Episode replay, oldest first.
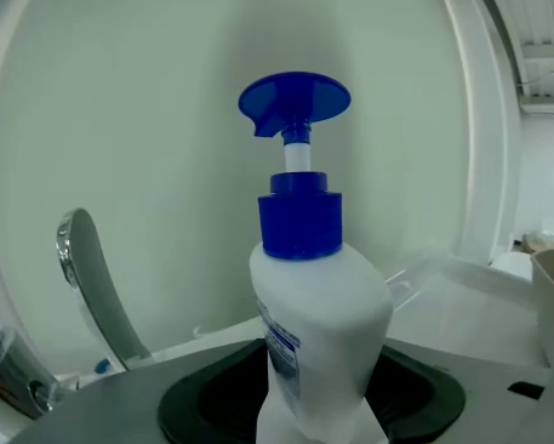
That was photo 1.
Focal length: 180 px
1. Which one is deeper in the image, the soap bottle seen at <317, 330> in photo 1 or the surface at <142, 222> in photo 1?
surface at <142, 222> in photo 1
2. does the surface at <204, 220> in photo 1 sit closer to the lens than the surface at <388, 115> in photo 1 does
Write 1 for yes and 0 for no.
1
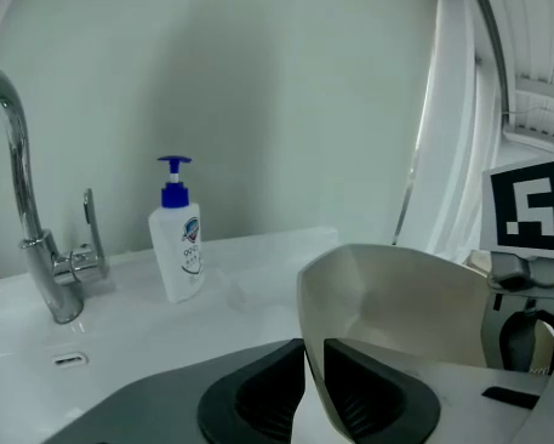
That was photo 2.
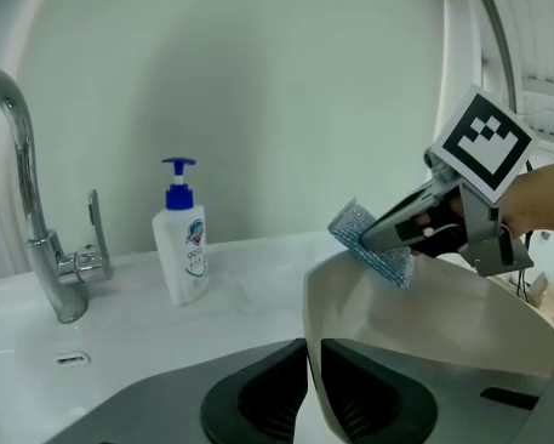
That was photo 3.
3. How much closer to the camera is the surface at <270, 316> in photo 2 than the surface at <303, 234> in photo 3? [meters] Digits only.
0.157
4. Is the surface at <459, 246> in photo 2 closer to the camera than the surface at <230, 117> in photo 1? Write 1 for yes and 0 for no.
0
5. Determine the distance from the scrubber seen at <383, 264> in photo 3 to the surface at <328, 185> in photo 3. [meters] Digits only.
0.370
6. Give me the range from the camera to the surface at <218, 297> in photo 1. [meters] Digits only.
0.246
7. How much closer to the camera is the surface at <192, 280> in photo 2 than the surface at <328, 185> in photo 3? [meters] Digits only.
0.304
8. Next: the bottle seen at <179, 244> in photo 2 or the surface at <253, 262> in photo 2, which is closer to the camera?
bottle seen at <179, 244> in photo 2
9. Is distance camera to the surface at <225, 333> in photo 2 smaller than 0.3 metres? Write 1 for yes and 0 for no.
1
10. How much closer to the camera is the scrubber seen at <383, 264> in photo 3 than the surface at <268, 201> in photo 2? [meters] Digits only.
0.283
